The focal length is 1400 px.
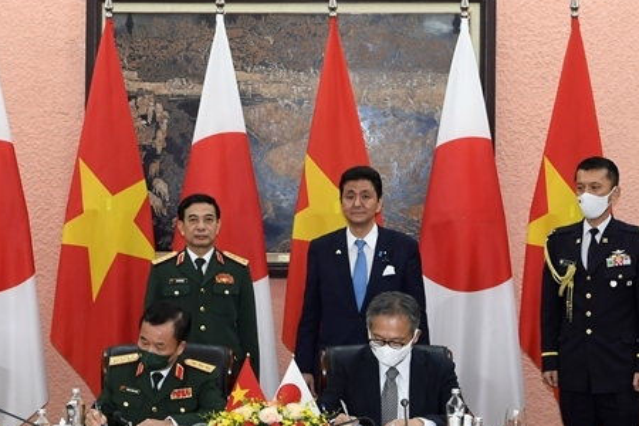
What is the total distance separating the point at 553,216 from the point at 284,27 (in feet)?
4.83

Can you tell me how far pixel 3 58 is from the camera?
250 inches

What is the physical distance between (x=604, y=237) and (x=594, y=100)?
3.28ft

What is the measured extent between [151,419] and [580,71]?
2601 mm

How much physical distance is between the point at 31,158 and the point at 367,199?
1715 mm

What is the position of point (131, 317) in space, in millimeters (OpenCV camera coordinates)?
(-836, 463, 6199)

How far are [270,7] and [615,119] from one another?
5.39 ft

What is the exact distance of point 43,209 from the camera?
21.1 feet

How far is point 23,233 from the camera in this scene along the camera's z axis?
6.16 meters

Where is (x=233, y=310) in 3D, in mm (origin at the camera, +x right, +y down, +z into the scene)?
(-347, 392, 5640)

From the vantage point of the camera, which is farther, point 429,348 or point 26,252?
point 26,252

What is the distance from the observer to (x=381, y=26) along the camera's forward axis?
6.31m

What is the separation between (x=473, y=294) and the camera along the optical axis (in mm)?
6087

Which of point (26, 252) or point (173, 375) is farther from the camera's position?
point (26, 252)

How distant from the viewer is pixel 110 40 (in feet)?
20.1

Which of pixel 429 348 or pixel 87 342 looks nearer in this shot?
pixel 429 348

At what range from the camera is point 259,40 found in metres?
6.33

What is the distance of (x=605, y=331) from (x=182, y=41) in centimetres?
231

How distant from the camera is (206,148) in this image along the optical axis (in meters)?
6.12

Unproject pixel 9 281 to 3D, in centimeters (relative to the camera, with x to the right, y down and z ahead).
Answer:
(-136, 30, 609)

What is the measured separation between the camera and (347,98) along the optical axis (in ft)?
20.0
